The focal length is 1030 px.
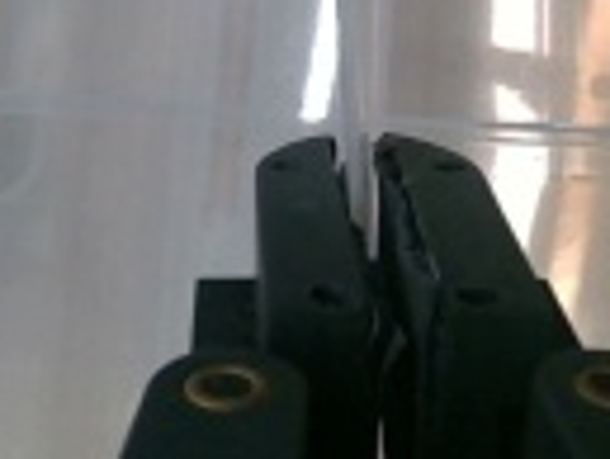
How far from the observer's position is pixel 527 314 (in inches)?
3.20

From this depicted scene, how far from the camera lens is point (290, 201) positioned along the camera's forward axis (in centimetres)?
10.7

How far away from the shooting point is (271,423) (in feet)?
0.231

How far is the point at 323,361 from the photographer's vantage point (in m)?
0.084

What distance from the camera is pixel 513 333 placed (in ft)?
0.266
